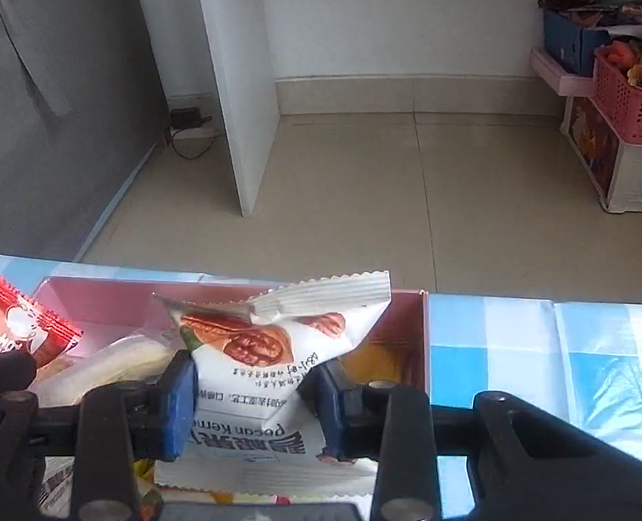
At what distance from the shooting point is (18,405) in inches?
3.17

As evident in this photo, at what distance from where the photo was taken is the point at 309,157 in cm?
106.5

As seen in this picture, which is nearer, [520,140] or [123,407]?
[123,407]

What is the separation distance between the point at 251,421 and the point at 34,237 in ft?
2.23

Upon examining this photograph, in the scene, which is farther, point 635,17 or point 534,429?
point 635,17

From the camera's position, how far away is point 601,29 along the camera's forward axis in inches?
31.10

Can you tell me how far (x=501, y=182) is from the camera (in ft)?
3.18

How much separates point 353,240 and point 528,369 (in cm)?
59.9

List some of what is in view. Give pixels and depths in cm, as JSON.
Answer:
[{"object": "blue-and-white checked cloth", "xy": [638, 363], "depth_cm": 28.2}]

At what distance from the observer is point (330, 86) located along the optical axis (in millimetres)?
1159

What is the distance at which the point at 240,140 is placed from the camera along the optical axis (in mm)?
849

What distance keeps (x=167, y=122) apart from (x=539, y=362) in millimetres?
1050

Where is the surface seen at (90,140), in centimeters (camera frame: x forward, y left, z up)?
(80.8, 39.5, 20.8)

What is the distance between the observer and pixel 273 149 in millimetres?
1101

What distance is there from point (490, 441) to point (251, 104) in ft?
3.00

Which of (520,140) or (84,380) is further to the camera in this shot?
(520,140)

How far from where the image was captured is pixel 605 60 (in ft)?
2.56

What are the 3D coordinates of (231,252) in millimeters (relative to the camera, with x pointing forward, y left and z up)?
(864, 151, 13)
